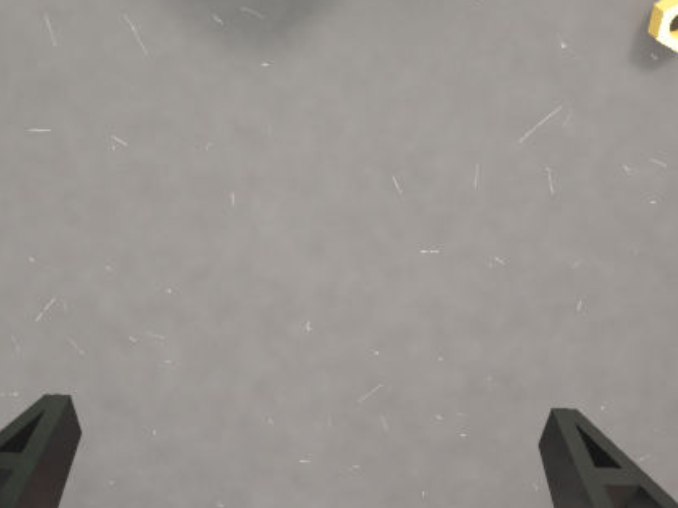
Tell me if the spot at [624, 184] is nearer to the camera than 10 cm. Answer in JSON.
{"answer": false}

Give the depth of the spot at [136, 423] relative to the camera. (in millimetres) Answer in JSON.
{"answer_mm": 430}

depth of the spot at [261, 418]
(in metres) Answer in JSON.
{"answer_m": 0.43}

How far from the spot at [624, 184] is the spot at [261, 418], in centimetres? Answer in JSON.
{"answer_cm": 26}

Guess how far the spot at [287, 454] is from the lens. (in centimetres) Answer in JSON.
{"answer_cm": 45}

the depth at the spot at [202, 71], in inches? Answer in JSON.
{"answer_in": 11}

